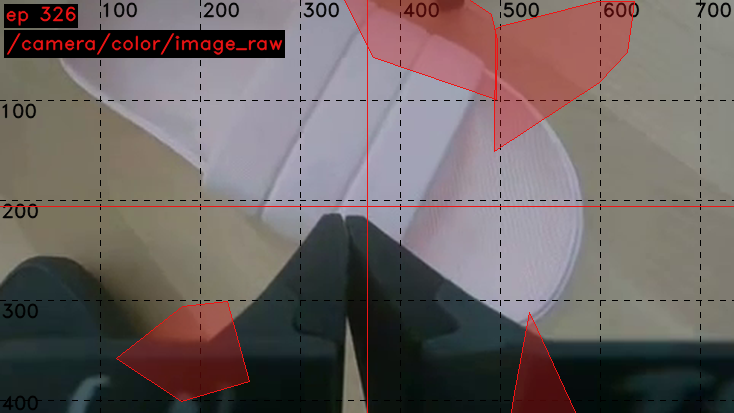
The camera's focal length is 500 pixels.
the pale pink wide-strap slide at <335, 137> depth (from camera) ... 170 millimetres.
